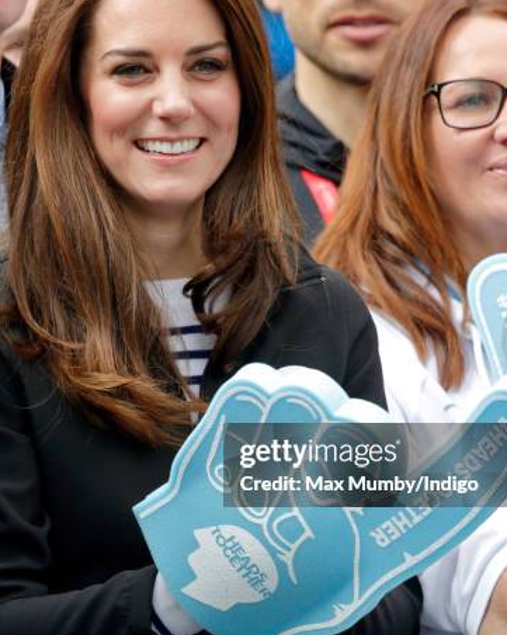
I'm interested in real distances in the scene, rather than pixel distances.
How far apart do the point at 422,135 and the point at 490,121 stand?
0.14m

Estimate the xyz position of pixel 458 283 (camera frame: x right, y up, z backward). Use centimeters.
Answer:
(36, 6, -596)

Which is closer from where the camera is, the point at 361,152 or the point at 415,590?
the point at 415,590

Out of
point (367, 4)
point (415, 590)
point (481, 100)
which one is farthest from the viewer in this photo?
point (367, 4)

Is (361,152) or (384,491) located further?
(361,152)

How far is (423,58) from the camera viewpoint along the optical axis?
617cm

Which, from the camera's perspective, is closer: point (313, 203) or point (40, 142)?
point (40, 142)

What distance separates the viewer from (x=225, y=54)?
483 centimetres

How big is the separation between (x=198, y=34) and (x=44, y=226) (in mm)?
371

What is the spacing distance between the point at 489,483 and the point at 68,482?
0.90 meters

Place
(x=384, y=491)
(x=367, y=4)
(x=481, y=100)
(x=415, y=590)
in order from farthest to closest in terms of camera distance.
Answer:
(x=367, y=4) → (x=481, y=100) → (x=415, y=590) → (x=384, y=491)

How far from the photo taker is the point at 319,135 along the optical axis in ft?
23.7

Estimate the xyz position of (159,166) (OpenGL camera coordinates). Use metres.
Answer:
(-0.13, 0.21, -4.77)

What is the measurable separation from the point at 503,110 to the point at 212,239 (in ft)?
4.24

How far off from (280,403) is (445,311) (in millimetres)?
2268

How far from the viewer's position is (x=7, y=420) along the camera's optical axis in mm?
4291

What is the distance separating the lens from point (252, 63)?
490 cm

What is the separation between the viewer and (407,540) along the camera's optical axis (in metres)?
3.57

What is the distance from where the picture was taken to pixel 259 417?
11.6ft

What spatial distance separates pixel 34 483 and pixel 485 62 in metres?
2.05

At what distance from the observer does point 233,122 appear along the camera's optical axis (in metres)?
4.91

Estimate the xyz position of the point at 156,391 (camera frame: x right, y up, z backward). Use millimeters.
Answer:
(-123, -94, -4347)

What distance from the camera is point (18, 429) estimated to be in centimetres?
430
